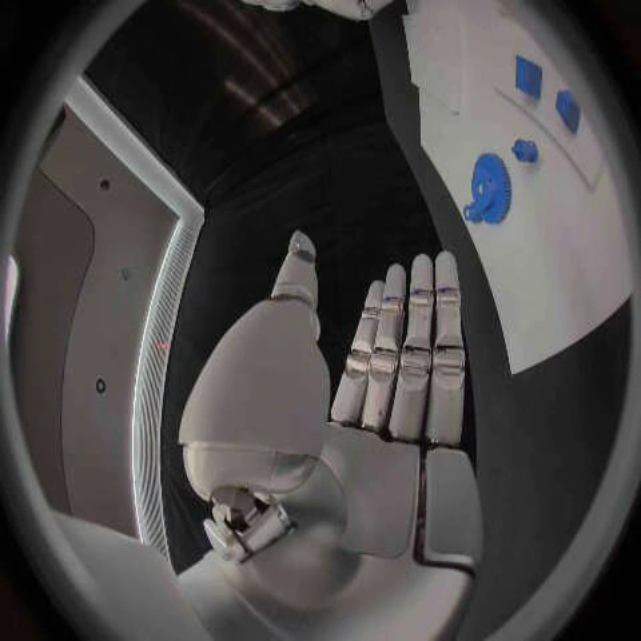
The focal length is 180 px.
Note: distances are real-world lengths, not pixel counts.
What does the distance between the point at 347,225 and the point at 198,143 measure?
1.28 metres

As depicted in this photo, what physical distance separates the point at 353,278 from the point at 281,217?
55.0cm

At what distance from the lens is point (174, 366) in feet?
3.29

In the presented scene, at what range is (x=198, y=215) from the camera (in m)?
1.34

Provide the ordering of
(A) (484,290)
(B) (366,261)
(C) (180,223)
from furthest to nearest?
(C) (180,223) > (B) (366,261) > (A) (484,290)

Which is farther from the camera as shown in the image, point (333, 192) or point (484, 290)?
point (333, 192)

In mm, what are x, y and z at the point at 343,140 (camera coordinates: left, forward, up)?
(-139, 946, 930)

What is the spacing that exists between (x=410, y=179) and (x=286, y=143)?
876mm

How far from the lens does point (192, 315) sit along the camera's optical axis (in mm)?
1043

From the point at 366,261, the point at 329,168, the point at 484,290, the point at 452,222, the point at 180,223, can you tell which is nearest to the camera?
the point at 484,290

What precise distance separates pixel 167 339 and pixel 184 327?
0.689ft

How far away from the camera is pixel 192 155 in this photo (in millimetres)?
984

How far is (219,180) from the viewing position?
3.955 ft

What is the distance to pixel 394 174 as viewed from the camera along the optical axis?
0.74m

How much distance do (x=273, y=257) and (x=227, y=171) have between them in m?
0.91

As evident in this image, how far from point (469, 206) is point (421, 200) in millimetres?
648

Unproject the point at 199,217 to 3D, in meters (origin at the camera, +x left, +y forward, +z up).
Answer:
(1.146, 1.354, 0.771)

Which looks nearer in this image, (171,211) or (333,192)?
(333,192)

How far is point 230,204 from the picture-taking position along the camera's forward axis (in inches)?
48.76

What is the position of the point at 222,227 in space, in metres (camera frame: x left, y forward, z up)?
(0.761, 1.183, 0.563)

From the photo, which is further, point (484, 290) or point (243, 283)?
point (243, 283)

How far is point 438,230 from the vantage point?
0.33 meters

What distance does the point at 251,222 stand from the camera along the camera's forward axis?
1.04 meters
